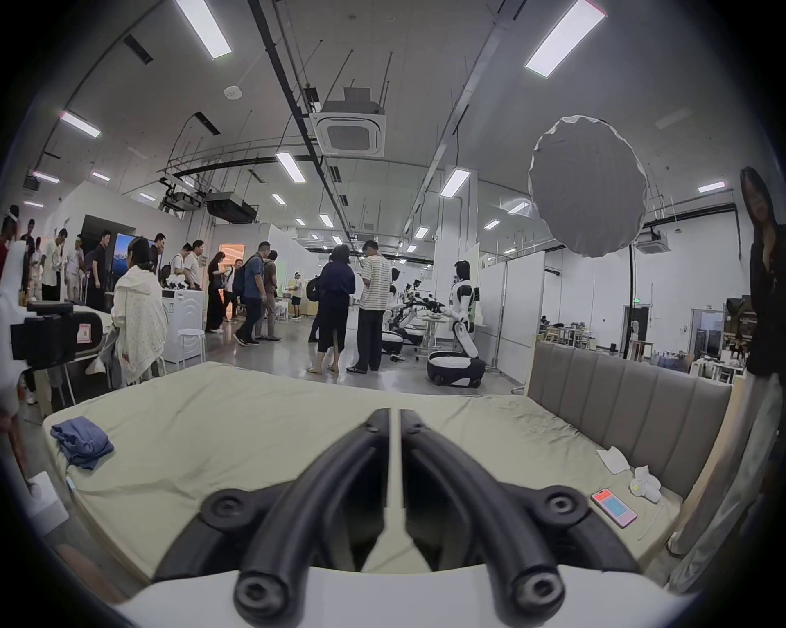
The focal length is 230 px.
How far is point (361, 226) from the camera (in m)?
9.333
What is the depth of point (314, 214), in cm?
803.7
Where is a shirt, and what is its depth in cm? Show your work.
Position in the image: (378, 269)
Edge pixels: (375, 310), (377, 254)
Apparent size = √((377 - 375)² + (310 - 254)²) = 56 px
True size ≈ 75.8 cm
Depth = focal length · true size / apparent size = 230 · 75.8 / 56 = 311.3 cm
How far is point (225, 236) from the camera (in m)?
6.337
